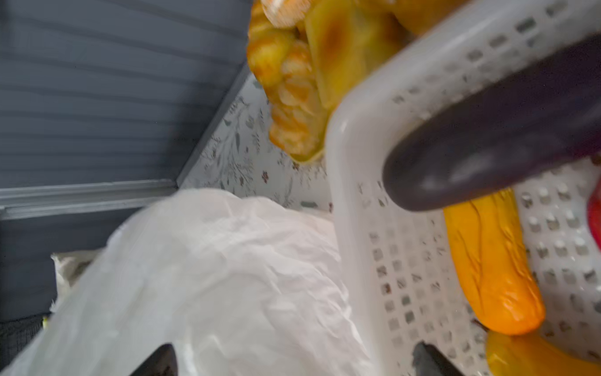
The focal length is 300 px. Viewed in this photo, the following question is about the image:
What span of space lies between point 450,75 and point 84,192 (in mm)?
773

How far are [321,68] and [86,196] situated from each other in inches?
26.06

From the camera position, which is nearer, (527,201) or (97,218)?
(527,201)

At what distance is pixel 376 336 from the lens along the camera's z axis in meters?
0.183

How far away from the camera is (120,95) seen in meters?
0.475

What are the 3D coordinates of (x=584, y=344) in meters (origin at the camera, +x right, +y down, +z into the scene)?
(0.175, 0.090, 0.183)

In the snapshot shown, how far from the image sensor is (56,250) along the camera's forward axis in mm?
624

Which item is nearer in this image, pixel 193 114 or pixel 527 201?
pixel 527 201

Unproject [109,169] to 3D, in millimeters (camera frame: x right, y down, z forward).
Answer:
(-423, -38, 653)

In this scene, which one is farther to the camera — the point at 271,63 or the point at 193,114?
the point at 193,114

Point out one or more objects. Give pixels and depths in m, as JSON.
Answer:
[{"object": "basket", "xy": [371, 209], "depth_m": 0.199}, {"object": "eggplant", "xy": [555, 126], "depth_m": 0.132}]

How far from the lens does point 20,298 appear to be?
0.562 m

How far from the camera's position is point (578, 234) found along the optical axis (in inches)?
7.29

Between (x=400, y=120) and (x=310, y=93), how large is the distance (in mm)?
130

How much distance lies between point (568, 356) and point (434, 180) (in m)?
0.122

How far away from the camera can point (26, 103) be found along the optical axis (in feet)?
1.404

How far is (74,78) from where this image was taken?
0.418 metres

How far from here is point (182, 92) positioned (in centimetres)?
51.7
